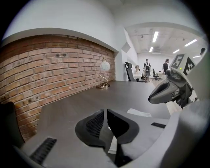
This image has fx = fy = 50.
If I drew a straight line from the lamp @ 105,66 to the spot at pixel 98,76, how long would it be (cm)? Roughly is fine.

Roughly 27 cm.

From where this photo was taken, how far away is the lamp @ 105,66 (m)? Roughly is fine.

Roughly 0.58 m.

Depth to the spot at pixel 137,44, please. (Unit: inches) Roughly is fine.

Roughly 110 in.

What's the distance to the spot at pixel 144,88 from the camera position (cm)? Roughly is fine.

Roughly 49 cm.

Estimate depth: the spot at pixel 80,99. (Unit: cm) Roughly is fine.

Roughly 41 cm.

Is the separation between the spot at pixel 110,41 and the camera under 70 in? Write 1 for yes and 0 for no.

1

